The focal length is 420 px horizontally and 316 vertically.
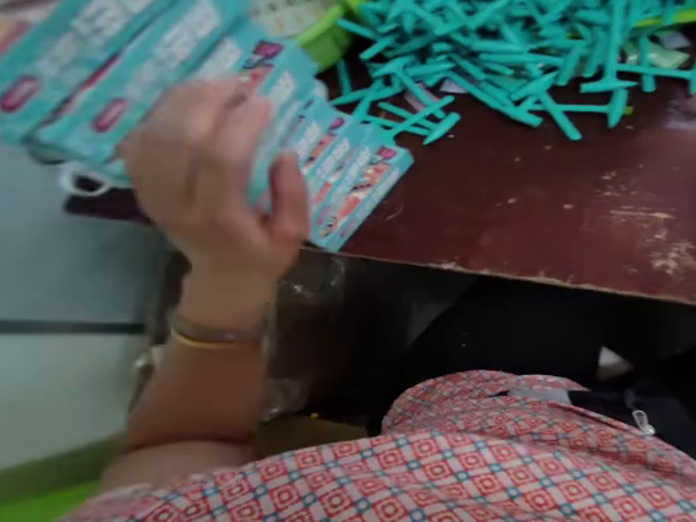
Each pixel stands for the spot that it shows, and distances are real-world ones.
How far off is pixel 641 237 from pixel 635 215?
0.033 m

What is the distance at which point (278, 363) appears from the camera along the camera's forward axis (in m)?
0.717

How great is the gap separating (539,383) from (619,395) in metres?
0.072

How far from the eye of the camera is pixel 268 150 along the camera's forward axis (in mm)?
400

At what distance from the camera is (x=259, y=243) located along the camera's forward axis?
242 mm

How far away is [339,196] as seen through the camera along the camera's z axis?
492mm

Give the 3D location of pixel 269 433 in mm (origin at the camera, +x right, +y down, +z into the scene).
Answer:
(-115, 363, 702)

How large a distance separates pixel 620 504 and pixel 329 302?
0.679m

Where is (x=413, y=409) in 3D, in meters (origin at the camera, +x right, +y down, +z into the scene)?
(0.067, 0.195, 0.410)

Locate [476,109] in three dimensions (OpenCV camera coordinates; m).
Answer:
(0.162, -0.252, 0.511)

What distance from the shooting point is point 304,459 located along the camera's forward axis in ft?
0.716

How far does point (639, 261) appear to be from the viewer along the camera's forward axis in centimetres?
38.7

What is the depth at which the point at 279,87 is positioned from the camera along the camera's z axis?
35.3 centimetres

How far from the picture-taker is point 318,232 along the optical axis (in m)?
0.492

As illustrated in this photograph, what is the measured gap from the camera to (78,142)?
1.045 ft
